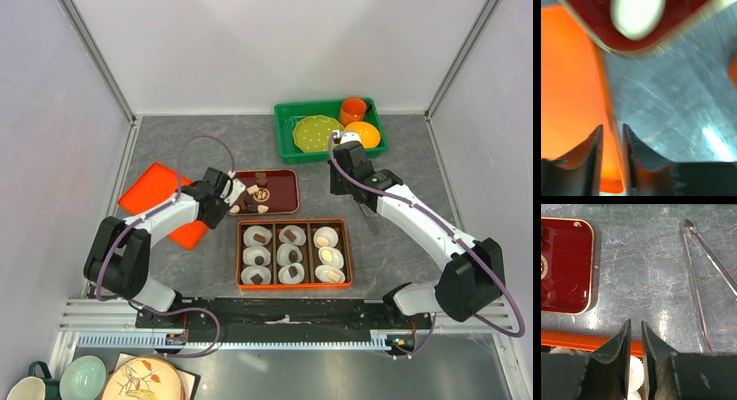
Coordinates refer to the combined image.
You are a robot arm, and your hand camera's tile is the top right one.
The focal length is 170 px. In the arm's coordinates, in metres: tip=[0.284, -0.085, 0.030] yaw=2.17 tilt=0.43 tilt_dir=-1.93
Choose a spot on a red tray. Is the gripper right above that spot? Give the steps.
Red tray: pixel (603, 18)
Going straight down, the gripper lands at: (619, 114)
Offset right in the image ≈ -0.009 m
Offset up in the image ≈ 0.084 m
Image right, in the arm's axes = (cos(yaw), sin(yaw)) = (cos(2.17), sin(2.17)) = (-0.564, 0.826)
Image up, in the arm's axes = (-sin(yaw), cos(yaw)) = (-0.826, -0.564)
Move = offset right × image right + offset up × image up = -0.009 × (-0.564, 0.826) + 0.084 × (-0.826, -0.564) = (-0.064, -0.055) m
Target = tip + move = (0.284, -0.085) + (-0.064, -0.055) = (0.220, -0.140) m
Length of the move = √((-0.064)² + (-0.055)²) = 0.084 m
Lined up (within 0.02 m)? 0.084 ≥ 0.02, so no
